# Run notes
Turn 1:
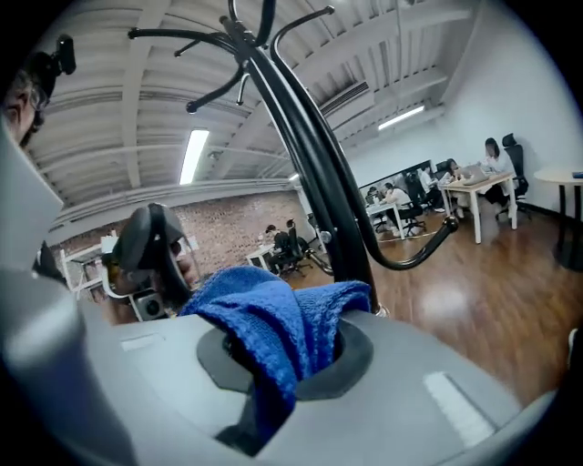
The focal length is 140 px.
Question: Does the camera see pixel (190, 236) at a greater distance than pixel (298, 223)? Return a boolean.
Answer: false

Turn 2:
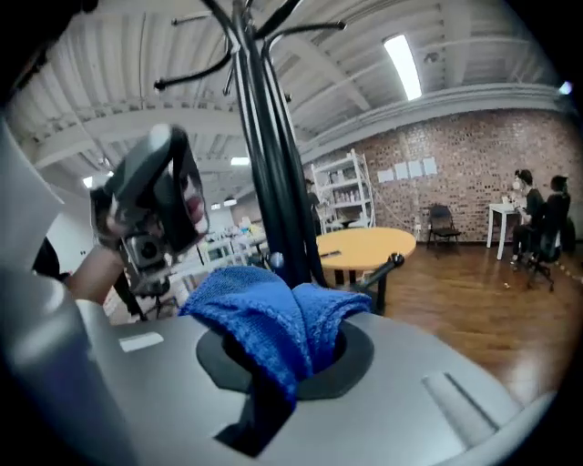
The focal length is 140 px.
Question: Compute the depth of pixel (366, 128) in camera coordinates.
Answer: Estimated at 2.42 m.

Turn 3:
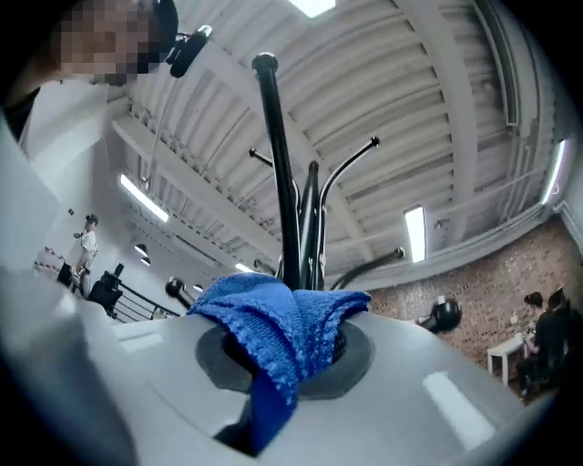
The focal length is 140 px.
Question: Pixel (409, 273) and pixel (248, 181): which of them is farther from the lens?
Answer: Pixel (409, 273) is deeper.

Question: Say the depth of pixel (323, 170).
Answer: Pixel (323, 170) sits about 1.52 m away.

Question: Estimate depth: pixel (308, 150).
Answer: I'd estimate 1.36 m.

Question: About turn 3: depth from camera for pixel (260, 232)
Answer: It's about 2.75 m away.

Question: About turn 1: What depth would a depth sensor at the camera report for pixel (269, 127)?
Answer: About 2.44 m.

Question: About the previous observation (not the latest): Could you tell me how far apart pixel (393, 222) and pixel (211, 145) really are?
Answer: That's roughly 4.65 m.

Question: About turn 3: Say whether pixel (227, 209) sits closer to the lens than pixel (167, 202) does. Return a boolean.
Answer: true

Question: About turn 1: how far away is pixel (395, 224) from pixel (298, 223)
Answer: I get 3.59 m.

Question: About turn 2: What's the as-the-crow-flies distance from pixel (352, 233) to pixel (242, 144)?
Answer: roughly 3.50 m

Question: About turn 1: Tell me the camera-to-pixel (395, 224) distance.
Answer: About 2.83 m.

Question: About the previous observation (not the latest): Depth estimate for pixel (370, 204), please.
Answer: Close to 2.89 m.

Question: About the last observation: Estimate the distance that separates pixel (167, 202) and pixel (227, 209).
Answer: approx 1.98 m

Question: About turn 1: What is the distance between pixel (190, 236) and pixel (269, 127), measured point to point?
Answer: I'd say 2.90 m.

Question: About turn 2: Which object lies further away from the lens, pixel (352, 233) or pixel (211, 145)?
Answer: I'd go with pixel (211, 145).

